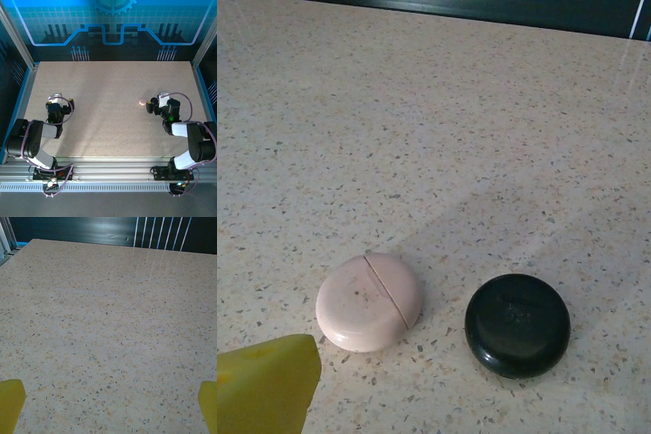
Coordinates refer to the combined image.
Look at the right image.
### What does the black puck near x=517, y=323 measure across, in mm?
47 mm

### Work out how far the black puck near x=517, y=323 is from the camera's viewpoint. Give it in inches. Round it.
6 in

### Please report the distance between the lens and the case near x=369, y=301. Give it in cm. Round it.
16 cm

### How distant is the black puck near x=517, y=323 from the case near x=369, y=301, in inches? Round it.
3 in

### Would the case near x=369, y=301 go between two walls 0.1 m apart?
yes

